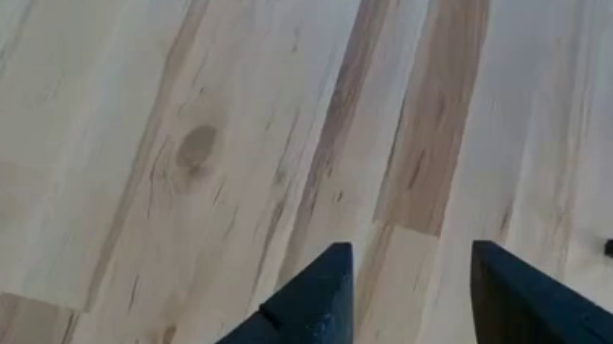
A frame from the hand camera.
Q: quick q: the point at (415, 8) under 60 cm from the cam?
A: Yes
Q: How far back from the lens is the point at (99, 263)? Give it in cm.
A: 29.4 cm
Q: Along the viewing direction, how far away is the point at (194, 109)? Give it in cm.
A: 31.7 cm
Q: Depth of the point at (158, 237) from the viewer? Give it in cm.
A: 30.1 cm
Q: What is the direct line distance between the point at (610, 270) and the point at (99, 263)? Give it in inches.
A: 12.3 in
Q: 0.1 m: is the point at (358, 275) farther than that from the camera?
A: Yes
